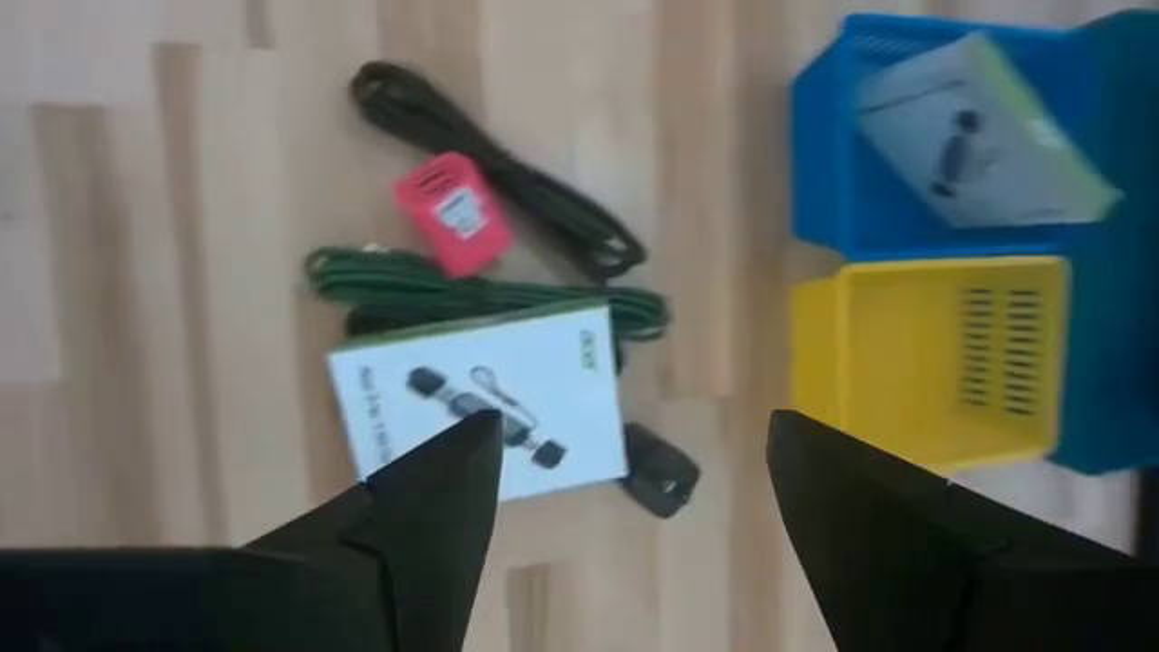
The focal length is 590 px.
- How long is the red charger physically? Report lengths in millimeters.
- About 49 millimeters, I think.
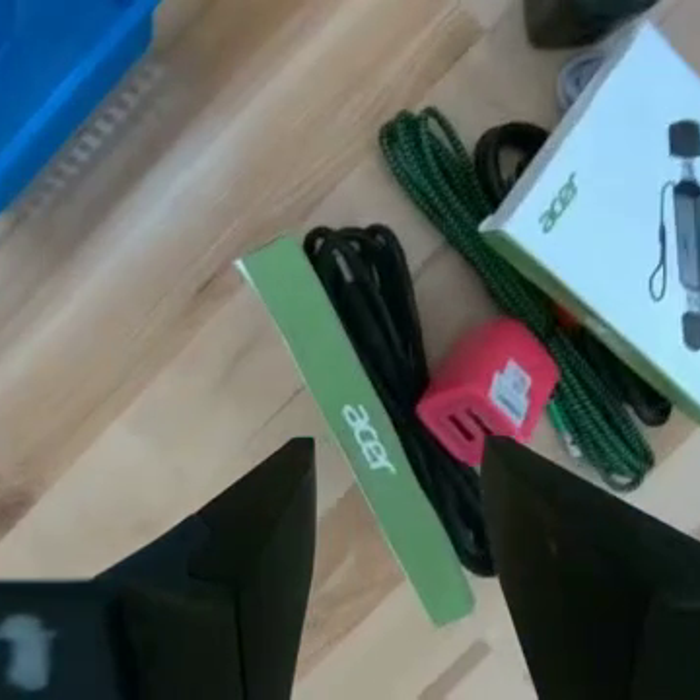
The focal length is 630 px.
- How long is the green strip at (277, 271) physically? Report lengths in millimeters.
- About 116 millimeters, I think.
